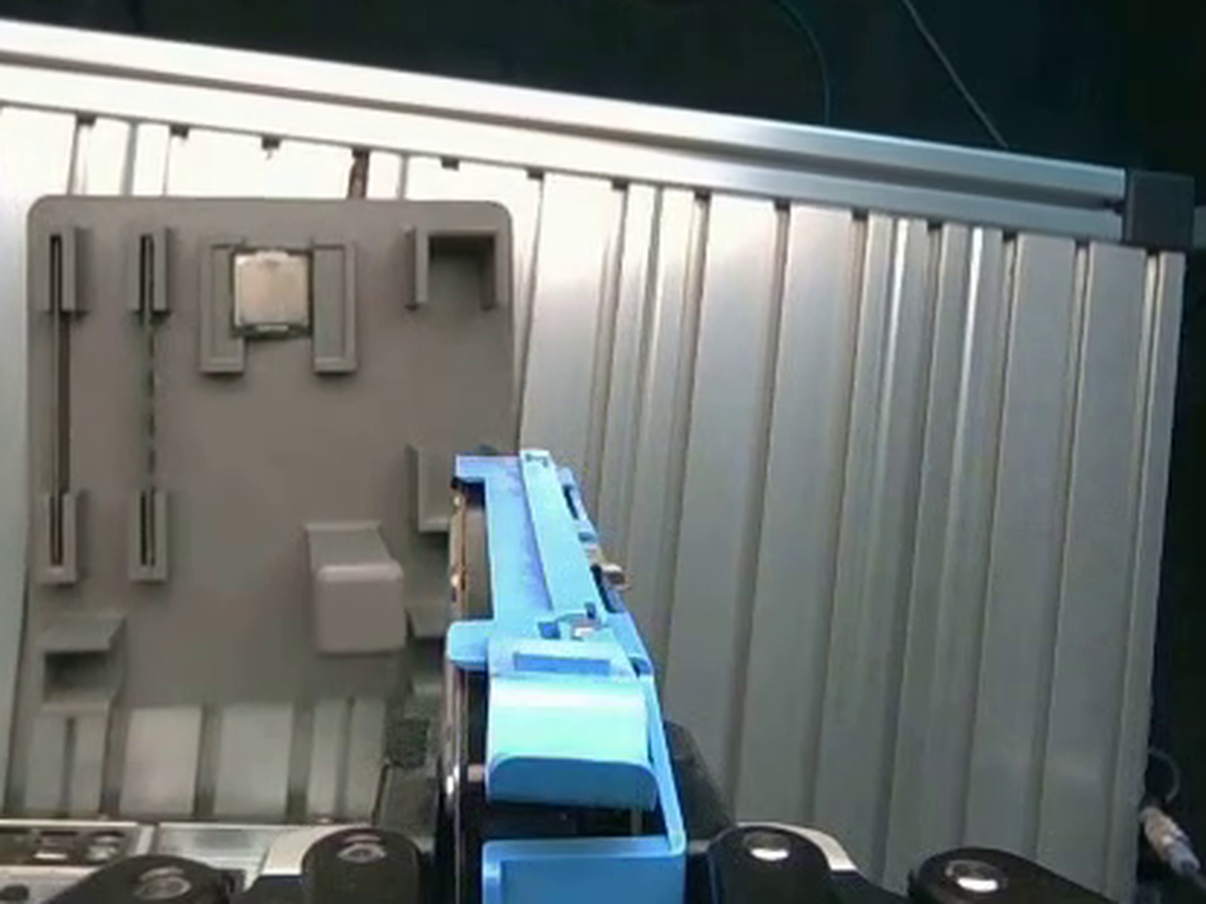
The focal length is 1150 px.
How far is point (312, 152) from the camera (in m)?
0.508
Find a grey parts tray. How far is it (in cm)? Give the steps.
Position in the image: (265, 486)
Edges: (266, 701), (273, 201)
Size in pixels = sqrt((273 - 266)**2 + (701 - 201)**2) = 500 px
Physical size ~ 21.6 cm
Distance from the camera = focal length * physical size / size in pixels = 1150 * 21.6 / 500 = 49.7 cm
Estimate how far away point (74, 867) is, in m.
0.436
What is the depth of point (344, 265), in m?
0.494
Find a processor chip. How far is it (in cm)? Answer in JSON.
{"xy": [265, 289], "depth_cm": 48.8}
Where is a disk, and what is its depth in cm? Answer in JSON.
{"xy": [536, 603], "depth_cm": 14.7}
